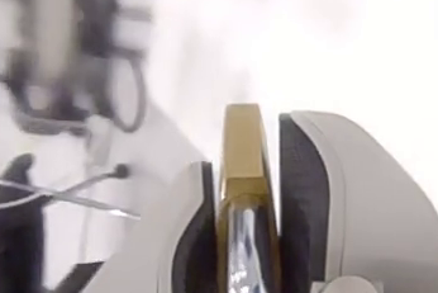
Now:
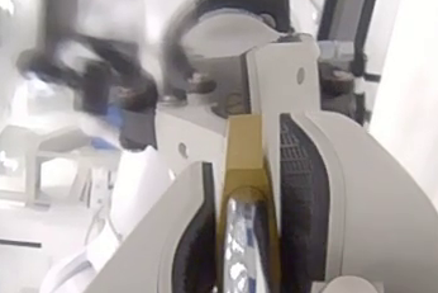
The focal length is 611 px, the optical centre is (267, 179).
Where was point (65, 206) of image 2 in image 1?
out of view
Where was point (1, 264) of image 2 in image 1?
out of view
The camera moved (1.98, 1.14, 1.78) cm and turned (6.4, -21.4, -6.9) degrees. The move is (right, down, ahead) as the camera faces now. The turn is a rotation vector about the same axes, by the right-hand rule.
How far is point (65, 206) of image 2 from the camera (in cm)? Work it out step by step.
Match in image 1: out of view, so can't triangulate
Depth: about 559.1 cm
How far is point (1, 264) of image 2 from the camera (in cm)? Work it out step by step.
Match in image 1: out of view, so can't triangulate
Depth: about 559.0 cm
